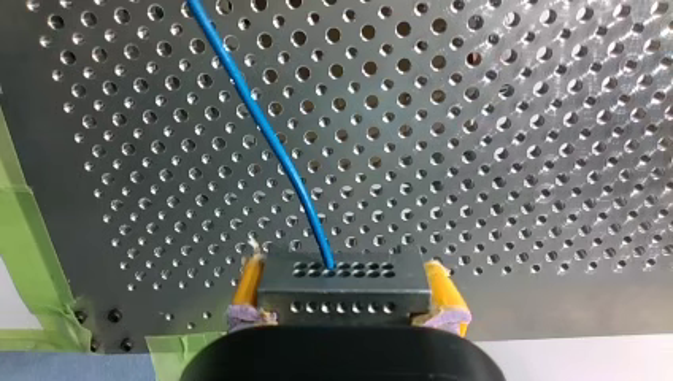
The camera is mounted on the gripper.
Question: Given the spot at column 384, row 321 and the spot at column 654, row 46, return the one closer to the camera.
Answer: the spot at column 384, row 321

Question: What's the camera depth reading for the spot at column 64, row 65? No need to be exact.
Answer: 0.29 m

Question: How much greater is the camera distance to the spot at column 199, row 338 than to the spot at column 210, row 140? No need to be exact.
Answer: 0.08 m

